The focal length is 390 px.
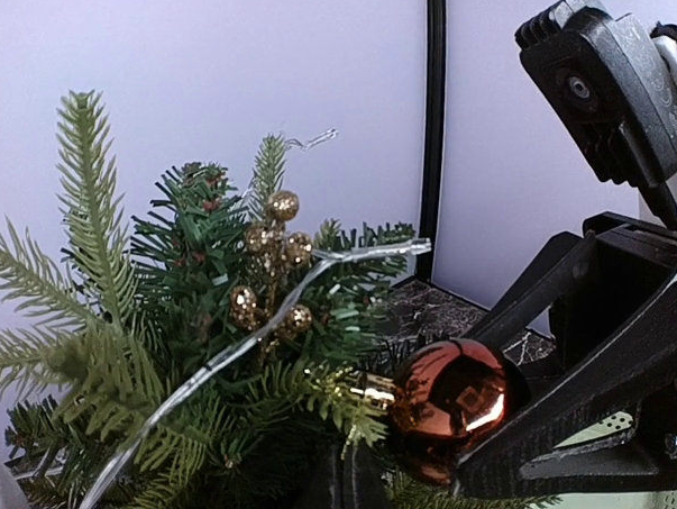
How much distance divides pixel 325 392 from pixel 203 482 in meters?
0.050

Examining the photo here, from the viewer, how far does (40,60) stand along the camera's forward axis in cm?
31.3

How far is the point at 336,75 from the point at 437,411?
614 millimetres

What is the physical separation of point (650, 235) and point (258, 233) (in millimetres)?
132

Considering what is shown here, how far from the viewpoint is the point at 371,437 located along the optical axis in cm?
9.2

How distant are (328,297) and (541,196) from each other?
0.679 metres

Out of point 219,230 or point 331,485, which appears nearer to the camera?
point 331,485

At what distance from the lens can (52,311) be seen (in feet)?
0.319

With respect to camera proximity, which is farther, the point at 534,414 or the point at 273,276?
the point at 273,276

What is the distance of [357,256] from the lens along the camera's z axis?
11.9 centimetres

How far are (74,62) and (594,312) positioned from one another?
0.528m

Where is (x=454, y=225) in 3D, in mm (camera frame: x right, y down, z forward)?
(265, -67, 855)

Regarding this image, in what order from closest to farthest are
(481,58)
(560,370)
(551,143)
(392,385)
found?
(392,385) → (560,370) → (551,143) → (481,58)

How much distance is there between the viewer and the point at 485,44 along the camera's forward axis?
0.647m

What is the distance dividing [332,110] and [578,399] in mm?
617

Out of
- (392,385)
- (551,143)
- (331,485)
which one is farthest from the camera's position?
(551,143)

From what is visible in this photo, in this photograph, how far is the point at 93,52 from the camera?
1.161ft

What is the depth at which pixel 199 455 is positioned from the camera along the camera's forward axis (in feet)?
0.317

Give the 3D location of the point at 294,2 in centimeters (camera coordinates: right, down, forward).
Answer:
(-6.6, -38.7, 50.4)

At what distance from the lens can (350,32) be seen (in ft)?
1.934

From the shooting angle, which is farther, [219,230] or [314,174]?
[314,174]

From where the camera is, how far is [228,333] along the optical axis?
11.0 cm

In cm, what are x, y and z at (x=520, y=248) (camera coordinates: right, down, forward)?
(37.5, -1.2, 73.6)
